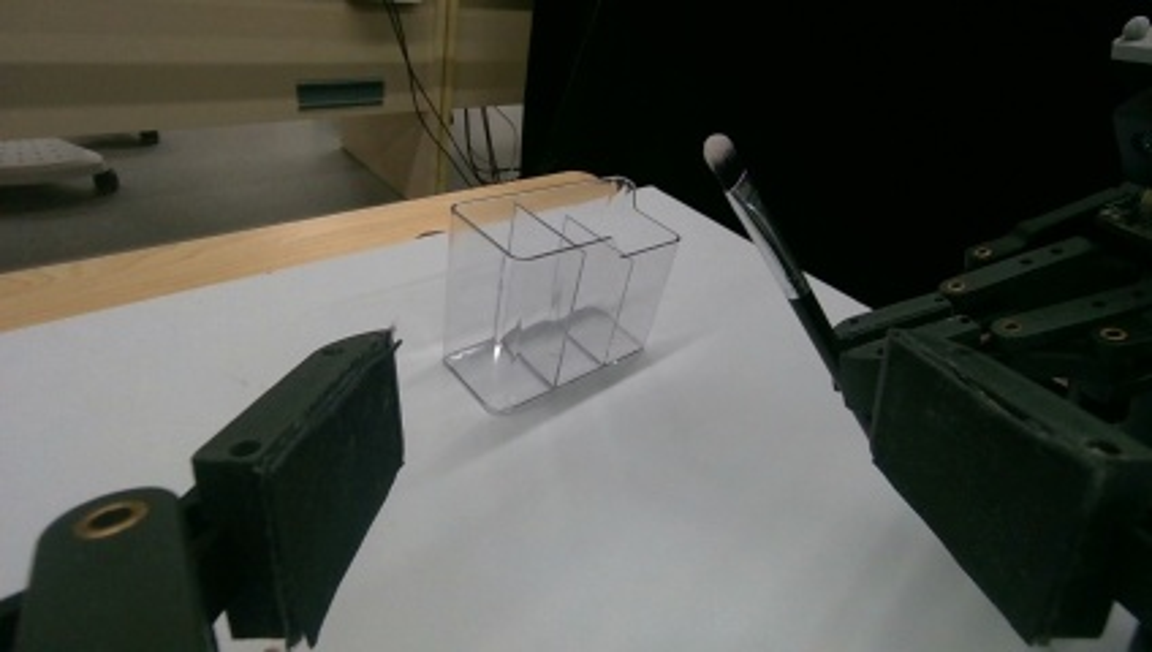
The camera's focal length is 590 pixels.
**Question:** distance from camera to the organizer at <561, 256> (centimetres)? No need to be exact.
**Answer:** 28 centimetres

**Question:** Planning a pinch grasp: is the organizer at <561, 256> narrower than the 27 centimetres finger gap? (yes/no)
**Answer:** Yes

